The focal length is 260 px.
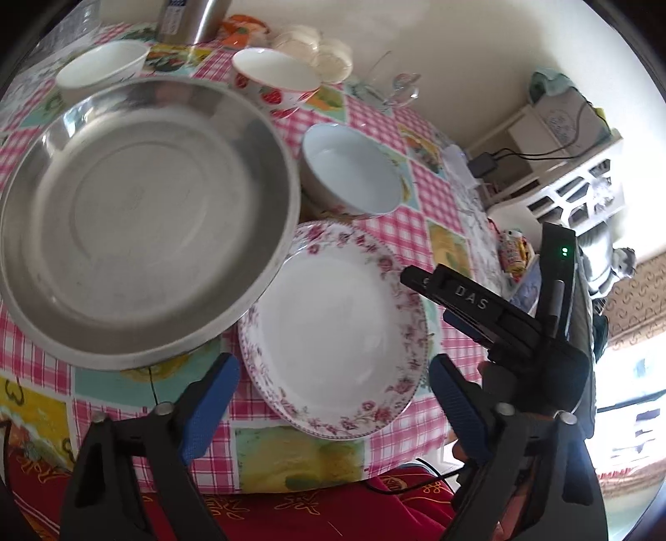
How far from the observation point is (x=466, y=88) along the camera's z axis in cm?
45.0

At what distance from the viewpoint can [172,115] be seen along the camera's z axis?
0.152m

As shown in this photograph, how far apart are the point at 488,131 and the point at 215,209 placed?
2.634 ft

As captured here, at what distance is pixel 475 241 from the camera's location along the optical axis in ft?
1.430

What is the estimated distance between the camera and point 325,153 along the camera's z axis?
0.795 ft

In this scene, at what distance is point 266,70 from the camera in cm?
24.2

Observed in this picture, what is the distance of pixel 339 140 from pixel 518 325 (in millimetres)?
240

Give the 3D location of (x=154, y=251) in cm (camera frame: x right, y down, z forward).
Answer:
(-11.3, -2.2, 13.3)

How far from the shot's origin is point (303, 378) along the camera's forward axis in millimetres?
191

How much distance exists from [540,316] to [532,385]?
1.69 inches

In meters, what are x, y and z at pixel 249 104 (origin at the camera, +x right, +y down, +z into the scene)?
(-0.070, -0.155, 0.169)

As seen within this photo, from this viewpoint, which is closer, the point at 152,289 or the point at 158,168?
the point at 152,289

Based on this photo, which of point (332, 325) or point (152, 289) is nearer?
point (152, 289)

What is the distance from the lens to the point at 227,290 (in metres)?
0.144

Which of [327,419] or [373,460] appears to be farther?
[373,460]

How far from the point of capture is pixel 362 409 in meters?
0.202

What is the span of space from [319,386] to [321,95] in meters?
0.406

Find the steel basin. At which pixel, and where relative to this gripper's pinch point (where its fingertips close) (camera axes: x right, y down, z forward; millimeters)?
[141, 217], offset (-130, -82, 4)
